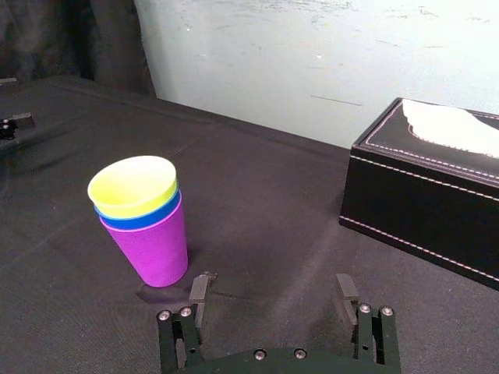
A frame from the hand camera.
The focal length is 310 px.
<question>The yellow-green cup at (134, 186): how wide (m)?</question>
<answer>0.059 metres</answer>
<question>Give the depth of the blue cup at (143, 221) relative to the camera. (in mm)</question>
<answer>214 millimetres</answer>
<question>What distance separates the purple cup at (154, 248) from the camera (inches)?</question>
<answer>9.2 inches</answer>
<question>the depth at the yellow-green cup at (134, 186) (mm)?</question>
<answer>250 millimetres</answer>
